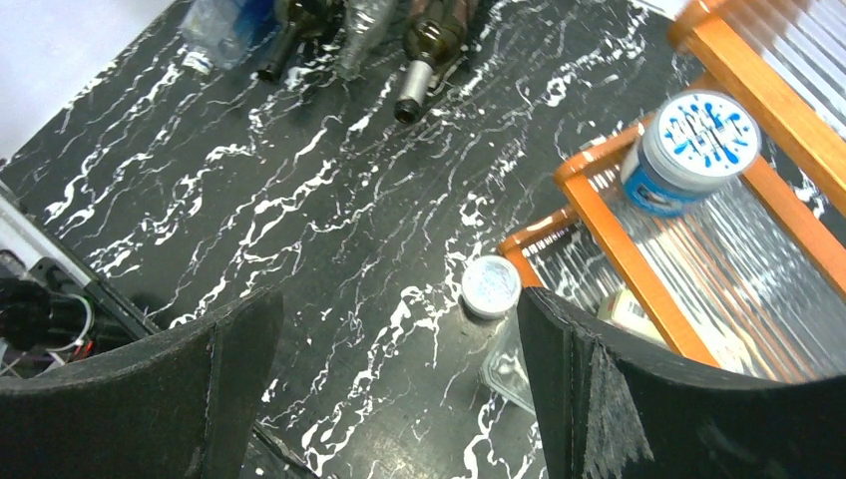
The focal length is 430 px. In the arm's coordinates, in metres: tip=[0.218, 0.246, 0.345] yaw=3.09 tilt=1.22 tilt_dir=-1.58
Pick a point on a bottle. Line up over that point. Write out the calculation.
Bottle: at (436, 34)
Where the gripper would land: (449, 366)
Error right in the picture ≈ 0.000 m
Error up in the picture ≈ 0.368 m
Picture right, in the arm's axes = (cos(yaw), sin(yaw)) = (cos(3.09), sin(3.09)) = (-0.999, 0.052)
Picture up, in the arm's axes = (-sin(yaw), cos(yaw)) = (-0.052, -0.999)
Move = error right × picture right + error up × picture up = 0.000 × (-0.999, 0.052) + 0.368 × (-0.052, -0.999) = (-0.019, -0.368) m
New position = tip + move = (0.218, 0.246) + (-0.019, -0.368) = (0.199, -0.122) m
Distance to move = √((-0.019)² + (-0.368)²) = 0.368 m
Lined up before the move (within 0.02 m)? 0.368 ≥ 0.02, so no
